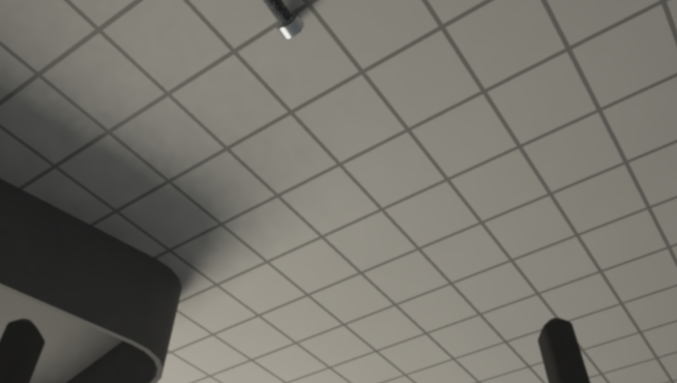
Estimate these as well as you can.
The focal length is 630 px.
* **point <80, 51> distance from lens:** 241 millimeters
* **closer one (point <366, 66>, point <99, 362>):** point <366, 66>
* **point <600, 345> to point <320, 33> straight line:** 270 millimeters
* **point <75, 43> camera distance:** 238 millimeters
